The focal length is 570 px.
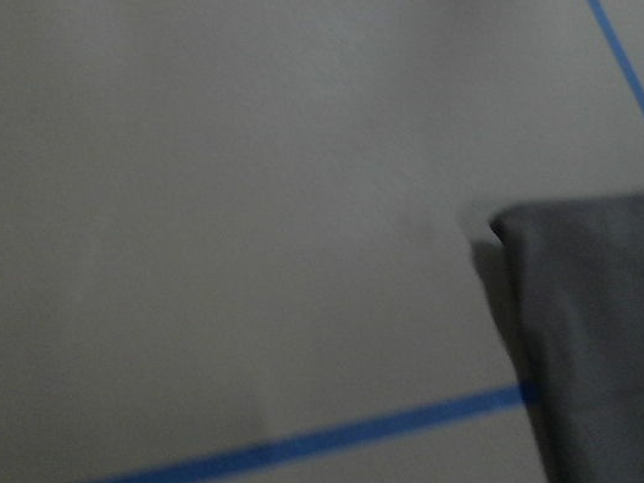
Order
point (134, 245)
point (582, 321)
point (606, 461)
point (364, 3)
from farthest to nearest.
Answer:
point (364, 3) > point (582, 321) > point (606, 461) > point (134, 245)

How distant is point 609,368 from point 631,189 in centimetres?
11.6

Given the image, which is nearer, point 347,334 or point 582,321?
point 347,334

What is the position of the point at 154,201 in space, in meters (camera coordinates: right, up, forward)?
(-0.074, 0.018, 0.251)

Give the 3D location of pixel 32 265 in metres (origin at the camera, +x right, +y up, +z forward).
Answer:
(-0.115, -0.009, 0.229)

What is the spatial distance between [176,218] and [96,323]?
0.06 meters

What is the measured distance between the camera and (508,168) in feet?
1.04

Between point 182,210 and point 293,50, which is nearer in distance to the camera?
point 182,210

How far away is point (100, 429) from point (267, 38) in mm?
202

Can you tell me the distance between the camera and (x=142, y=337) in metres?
0.23

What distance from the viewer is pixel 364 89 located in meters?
0.30

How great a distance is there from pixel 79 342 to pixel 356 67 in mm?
194

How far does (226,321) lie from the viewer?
24.5 centimetres

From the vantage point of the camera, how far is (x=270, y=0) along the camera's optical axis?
0.999 ft

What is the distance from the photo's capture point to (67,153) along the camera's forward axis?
0.25m

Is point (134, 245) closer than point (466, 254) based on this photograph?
Yes

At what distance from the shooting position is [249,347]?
24.5cm

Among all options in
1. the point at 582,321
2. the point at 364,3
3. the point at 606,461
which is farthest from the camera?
the point at 364,3

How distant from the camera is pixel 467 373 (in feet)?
0.89

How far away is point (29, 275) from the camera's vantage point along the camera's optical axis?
22.8 centimetres

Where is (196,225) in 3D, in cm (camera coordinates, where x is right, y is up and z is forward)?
(-5.6, 0.7, 25.4)

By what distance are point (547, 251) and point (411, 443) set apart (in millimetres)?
127

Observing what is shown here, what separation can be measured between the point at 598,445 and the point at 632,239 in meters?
0.12
